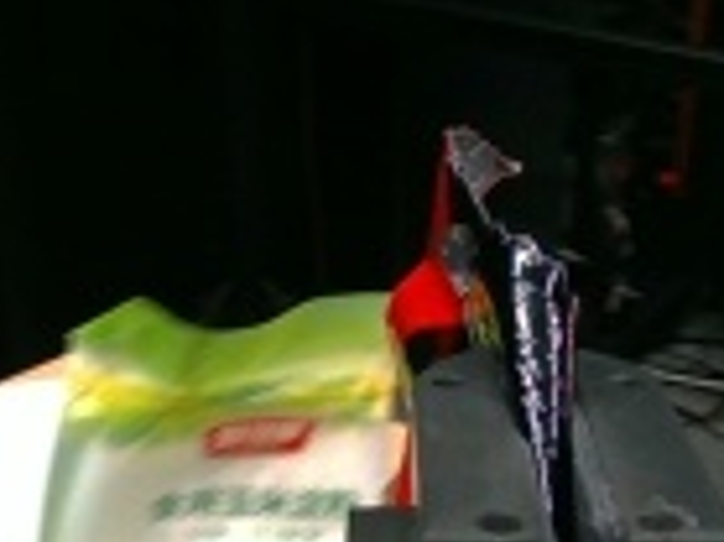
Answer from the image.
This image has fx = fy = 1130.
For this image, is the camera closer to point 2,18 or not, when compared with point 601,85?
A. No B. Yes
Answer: B.
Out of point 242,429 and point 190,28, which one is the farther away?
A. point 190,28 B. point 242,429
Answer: A.
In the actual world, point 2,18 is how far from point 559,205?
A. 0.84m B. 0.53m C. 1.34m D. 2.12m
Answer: A.
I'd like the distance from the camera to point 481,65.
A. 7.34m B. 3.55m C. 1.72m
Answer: C.
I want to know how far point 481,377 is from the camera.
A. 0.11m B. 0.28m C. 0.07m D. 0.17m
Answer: A.
